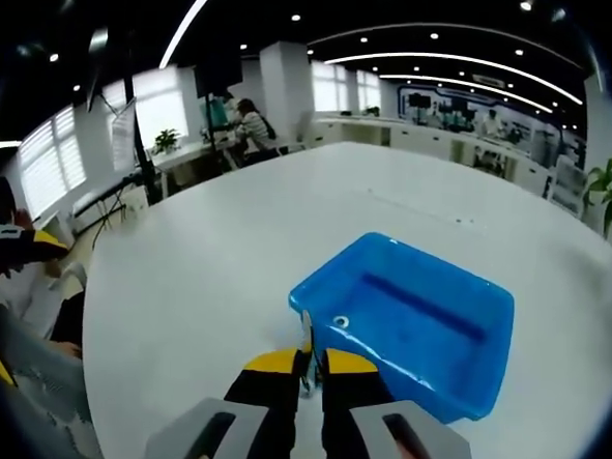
A string stretched from the surface at (367, 217) to the surface at (340, 87) would measure 5941 millimetres.
Of the surface at (220, 287) and the surface at (421, 391), the more remote from the camera is the surface at (220, 287).
Seen from the camera, the surface at (198, 127) lies at a depth of 3556 millimetres.
In camera coordinates, the surface at (261, 330) has a depth of 189 millimetres.
The actual distance between the surface at (421, 391) and the surface at (220, 287) is close to 232 millimetres.
In this image, the depth of the surface at (460, 352) is roughly 137 millimetres.
The distance from the camera to the surface at (340, 87) is 4890 millimetres.
The direct distance between the surface at (198, 127) and the surface at (261, 330) works out to 4455 millimetres.
